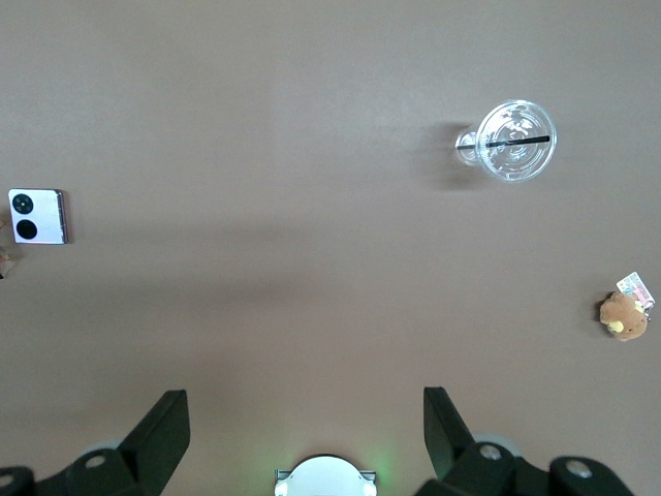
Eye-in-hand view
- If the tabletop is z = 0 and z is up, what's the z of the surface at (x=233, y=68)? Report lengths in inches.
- Roughly 0.0 in.
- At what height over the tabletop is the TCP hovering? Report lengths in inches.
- Roughly 19.1 in.
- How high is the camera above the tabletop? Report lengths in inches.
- Roughly 25.0 in.
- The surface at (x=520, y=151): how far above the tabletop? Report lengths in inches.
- Roughly 5.6 in.
